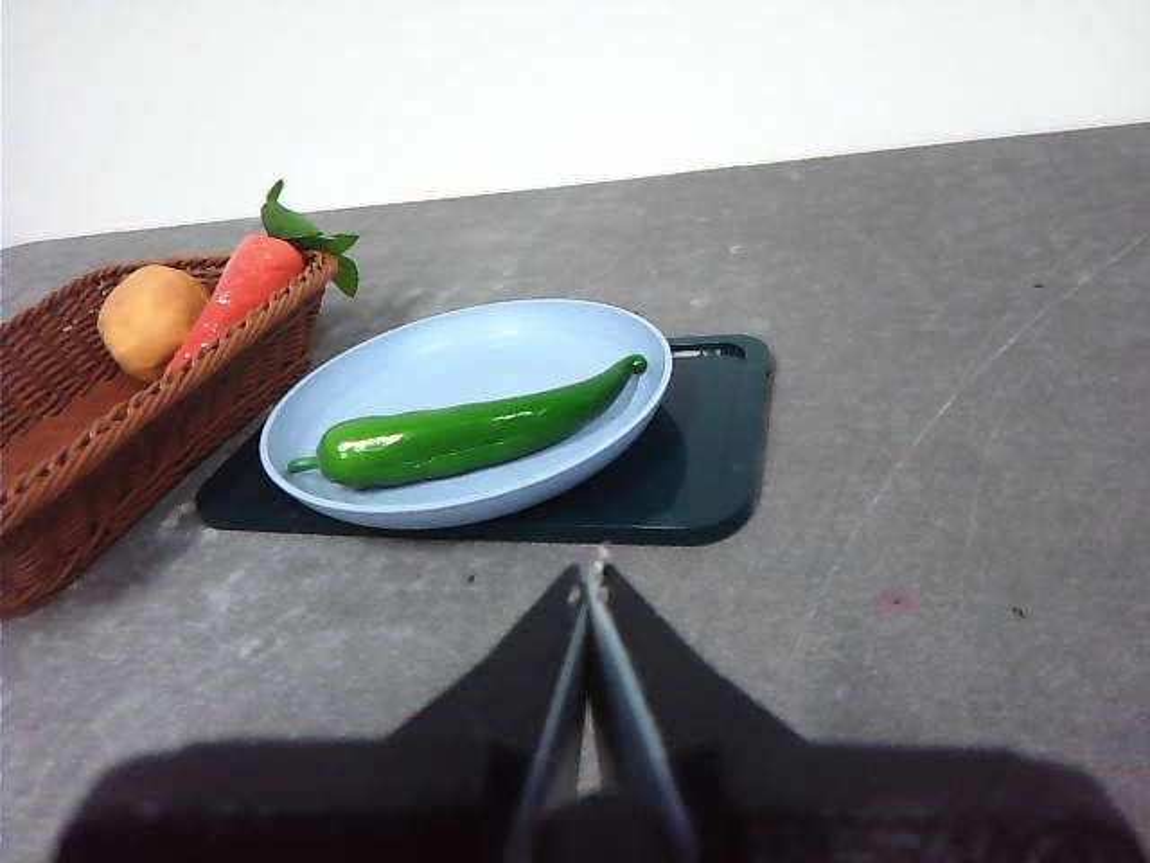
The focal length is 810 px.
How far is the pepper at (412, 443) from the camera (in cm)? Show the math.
True size ≈ 15.3 cm
Edges: (290, 472), (614, 398)
Size in the image = √((614 − 290)² + (472 − 398)²) = 332 px
Depth = focal length × true size ÷ size in the image = 810 × 15.3 ÷ 332 = 37.3 cm
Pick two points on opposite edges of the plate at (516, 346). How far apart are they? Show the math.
True size ≈ 18.9 cm
Edges: (262, 467), (670, 365)
Size in the image = √((670 − 262)² + (467 − 365)²) = 421 px
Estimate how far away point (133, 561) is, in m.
0.372
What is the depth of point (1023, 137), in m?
0.650
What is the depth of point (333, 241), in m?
0.498
